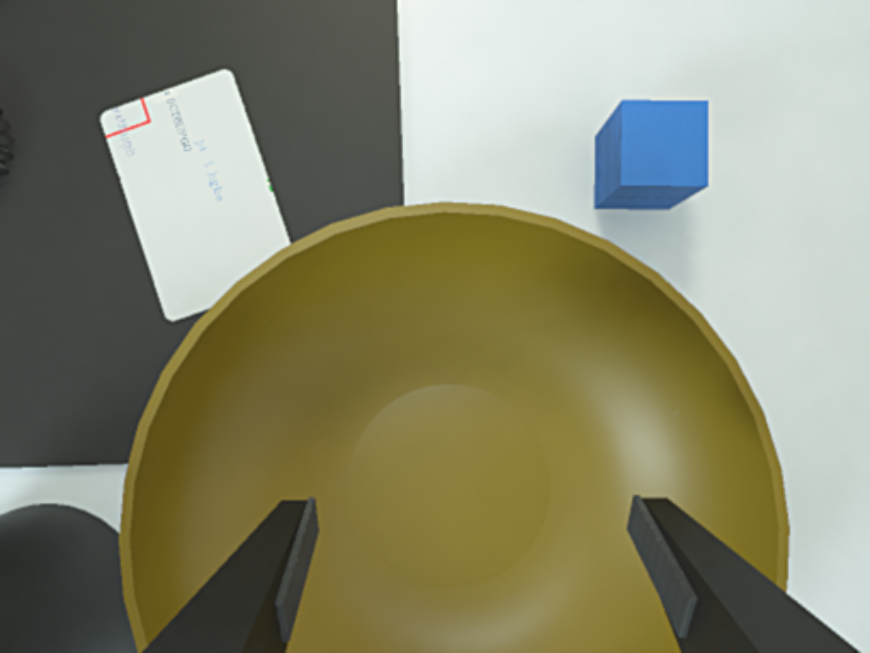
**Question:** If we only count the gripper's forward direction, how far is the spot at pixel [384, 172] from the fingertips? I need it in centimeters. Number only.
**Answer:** 10.9

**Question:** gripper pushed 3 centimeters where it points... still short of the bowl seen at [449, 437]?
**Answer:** yep

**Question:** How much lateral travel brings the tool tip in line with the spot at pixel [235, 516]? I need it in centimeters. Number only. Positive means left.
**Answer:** 7.6

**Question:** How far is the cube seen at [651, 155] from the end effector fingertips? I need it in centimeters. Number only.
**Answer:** 12.6

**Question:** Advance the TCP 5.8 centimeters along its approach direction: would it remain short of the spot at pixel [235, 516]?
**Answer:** nope

